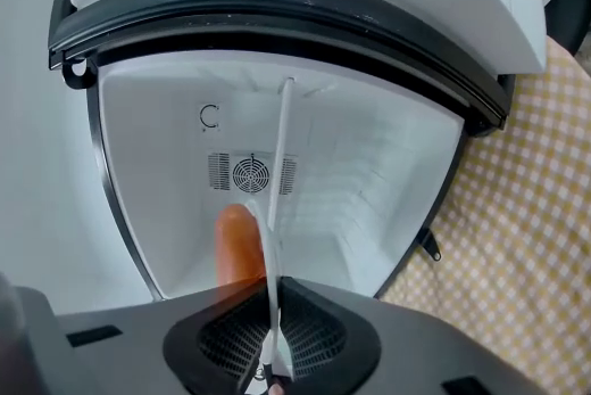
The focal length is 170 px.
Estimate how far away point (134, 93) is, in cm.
12.8
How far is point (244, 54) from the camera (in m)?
0.091
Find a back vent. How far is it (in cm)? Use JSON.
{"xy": [217, 159], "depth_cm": 32.9}
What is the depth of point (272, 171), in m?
0.339
